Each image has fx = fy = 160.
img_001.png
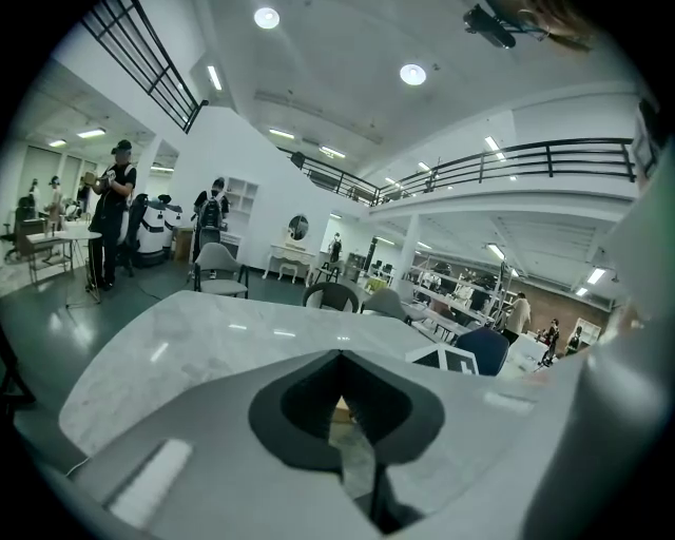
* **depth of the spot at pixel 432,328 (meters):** 3.63
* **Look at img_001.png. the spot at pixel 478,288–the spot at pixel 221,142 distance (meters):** 5.44
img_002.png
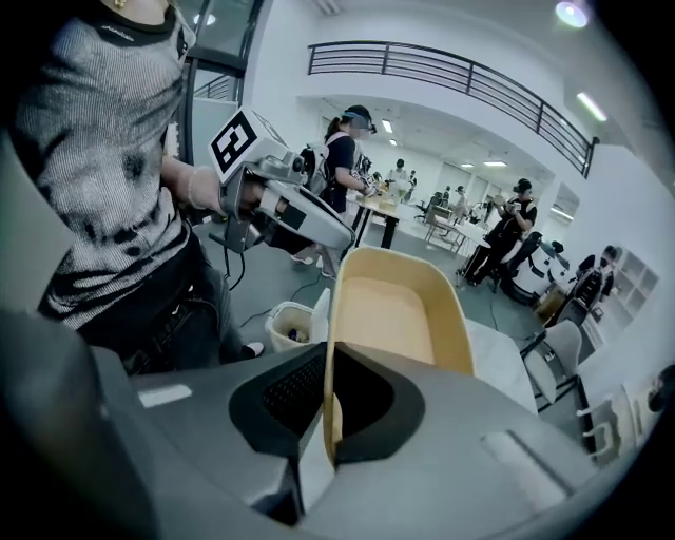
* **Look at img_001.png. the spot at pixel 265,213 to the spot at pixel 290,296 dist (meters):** 1.83
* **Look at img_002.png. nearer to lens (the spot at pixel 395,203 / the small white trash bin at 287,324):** small white trash bin at 287,324
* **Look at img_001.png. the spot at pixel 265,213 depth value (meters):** 3.07
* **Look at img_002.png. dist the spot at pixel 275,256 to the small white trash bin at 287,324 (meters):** 1.08
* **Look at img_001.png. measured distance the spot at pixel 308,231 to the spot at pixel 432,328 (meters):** 3.91
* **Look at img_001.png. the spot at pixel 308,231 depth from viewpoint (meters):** 3.56
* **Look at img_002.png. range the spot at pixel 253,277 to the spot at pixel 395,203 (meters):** 1.49
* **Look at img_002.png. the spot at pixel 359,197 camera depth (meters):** 1.46
